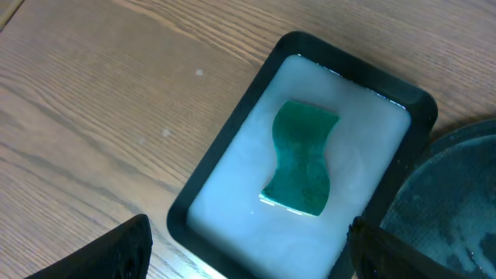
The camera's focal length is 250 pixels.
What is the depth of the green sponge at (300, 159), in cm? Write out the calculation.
Physical size ≈ 11.4 cm
Endpoints: (292, 210), (310, 105)
Size in the image = √((310 − 292)² + (210 − 105)²) = 107 px
Depth = focal length × physical size ÷ size in the image = 250 × 11.4 ÷ 107 = 26.6 cm
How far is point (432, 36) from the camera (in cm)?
31.4
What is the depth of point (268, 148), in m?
0.301
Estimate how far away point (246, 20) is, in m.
0.344
